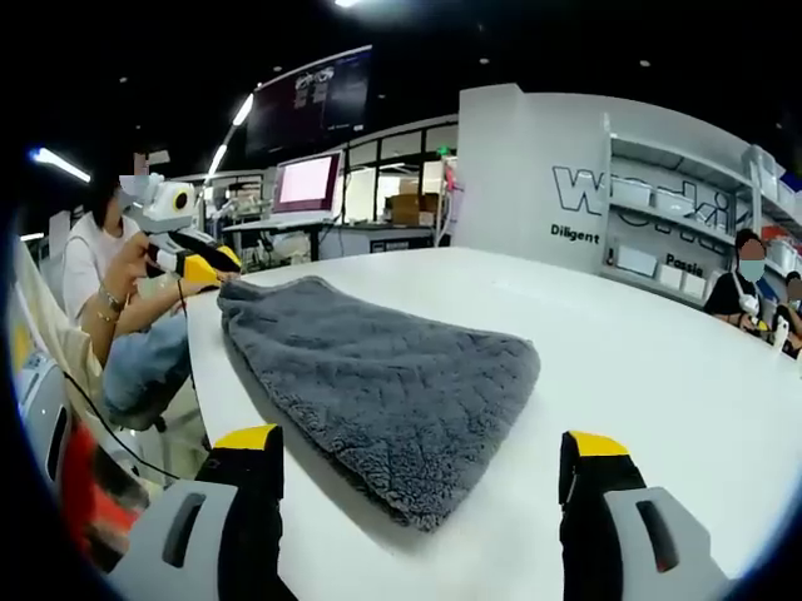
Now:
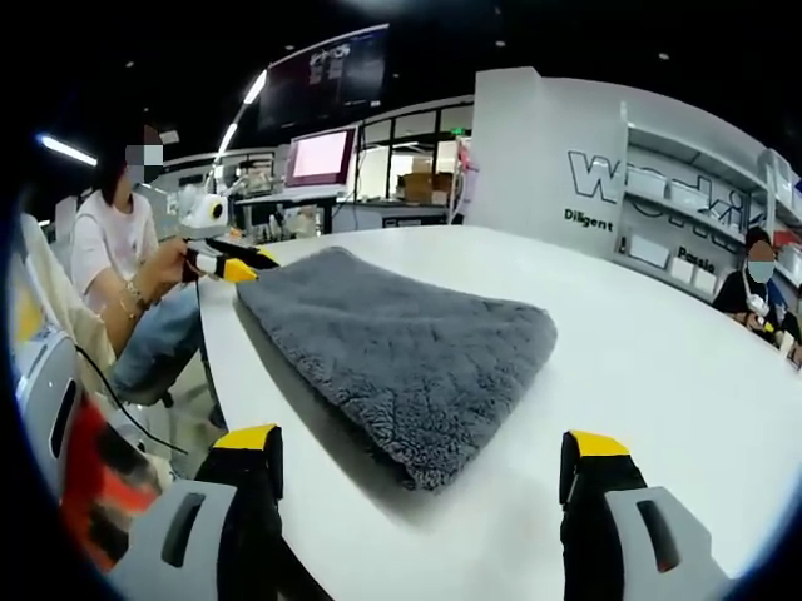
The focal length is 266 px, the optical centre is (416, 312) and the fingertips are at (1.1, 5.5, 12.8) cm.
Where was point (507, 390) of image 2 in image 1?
[496, 433]
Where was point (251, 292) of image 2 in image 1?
[237, 329]
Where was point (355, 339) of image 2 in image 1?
[344, 384]
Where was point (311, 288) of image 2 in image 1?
[293, 325]
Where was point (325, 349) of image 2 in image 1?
[316, 395]
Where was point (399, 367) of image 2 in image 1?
[390, 413]
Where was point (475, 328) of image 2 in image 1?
[461, 366]
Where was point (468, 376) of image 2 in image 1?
[458, 420]
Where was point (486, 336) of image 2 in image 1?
[473, 376]
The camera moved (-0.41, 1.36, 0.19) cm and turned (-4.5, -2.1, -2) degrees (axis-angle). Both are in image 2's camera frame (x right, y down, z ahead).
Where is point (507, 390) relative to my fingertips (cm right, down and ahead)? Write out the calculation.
Match in image 1: (496, 433)
Lens distortion: too large to triangulate
Depth by eye ≈ 13.1 cm
Right of the camera ≈ 4.8 cm
Down from the camera ≈ 4.1 cm
Offset = (right, down, depth) − fingertips = (4.8, 4.1, 13.1) − (1.1, 5.5, 12.8) = (3.7, -1.4, 0.3) cm
Would the fingertips close on that exact spot? maybe
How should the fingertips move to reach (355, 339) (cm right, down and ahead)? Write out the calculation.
Match in image 1: (344, 384)
Lens distortion: too large to triangulate
Depth by eye ≈ 16.7 cm
Right of the camera ≈ -4.0 cm
Down from the camera ≈ 1.7 cm
Offset = (right, down, depth) − fingertips = (-4.0, 1.7, 16.7) − (1.1, 5.5, 12.8) = (-5.1, -3.8, 3.9) cm
Would the fingertips close on that exact spot? no
